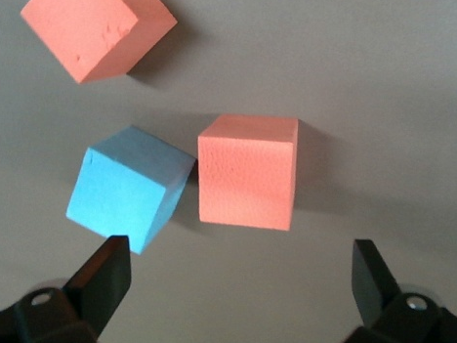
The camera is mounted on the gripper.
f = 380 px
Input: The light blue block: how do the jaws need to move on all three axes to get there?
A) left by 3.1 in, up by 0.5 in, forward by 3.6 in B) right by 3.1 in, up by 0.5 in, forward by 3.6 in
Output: A
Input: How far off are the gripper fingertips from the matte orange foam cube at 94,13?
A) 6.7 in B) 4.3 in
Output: A
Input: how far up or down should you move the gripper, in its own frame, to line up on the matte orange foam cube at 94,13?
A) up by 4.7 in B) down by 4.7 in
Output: A
